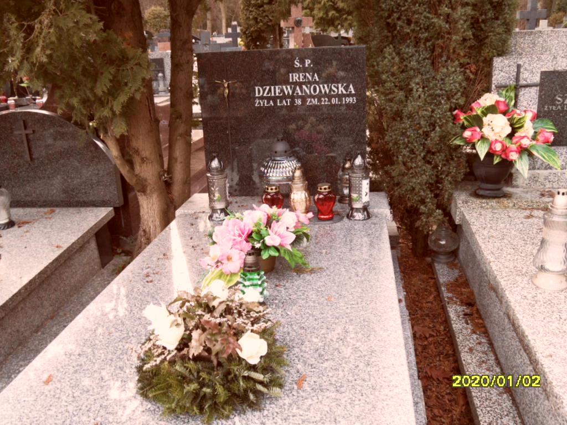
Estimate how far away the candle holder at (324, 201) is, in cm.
226.8
